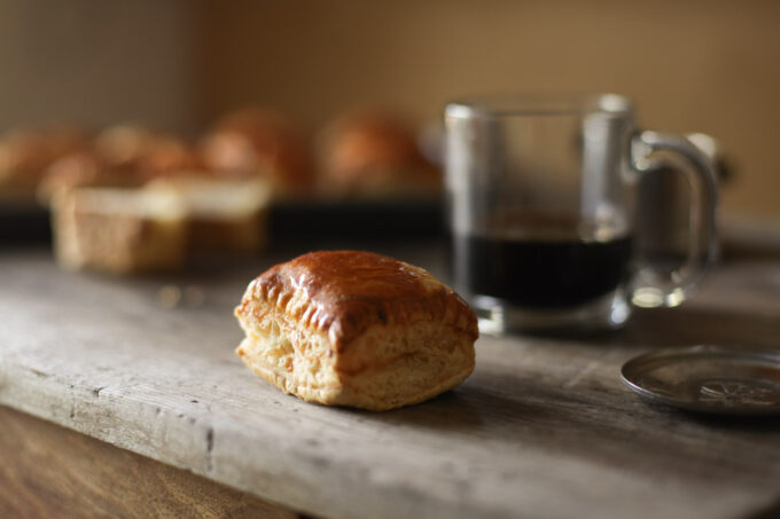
**am i right that the stack of pastry at pixel (146, 205) is further from camera than pixel (150, 411)**
Yes.

**distance camera the glass mug
(Unit: inches) A rough figure will do. Number only.**
23

**depth of the mug handle
(Unit: inches) A rough figure will do. Number only.**
23

**What depth would a depth sensor at the camera report for the scored pastry top, in inches? A rough figure will do. Number only.**
19

